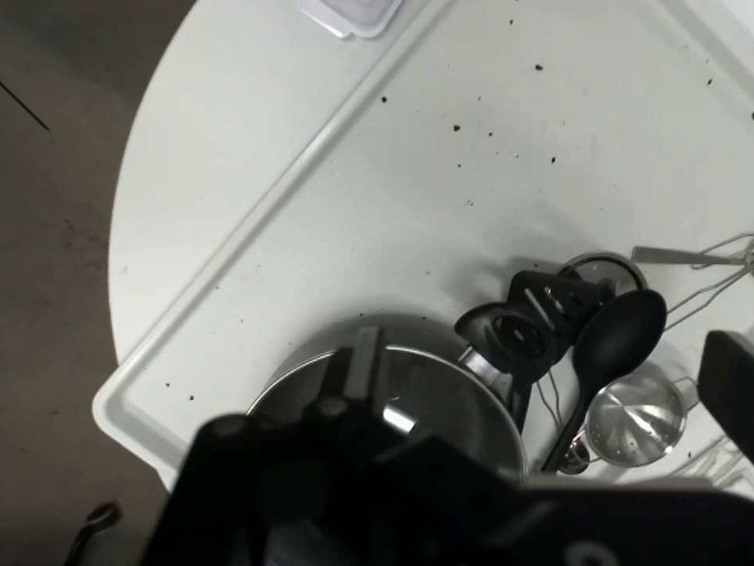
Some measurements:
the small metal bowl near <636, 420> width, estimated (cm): 9
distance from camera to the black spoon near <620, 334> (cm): 52
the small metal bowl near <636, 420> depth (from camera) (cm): 55
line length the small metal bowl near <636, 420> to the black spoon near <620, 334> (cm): 10
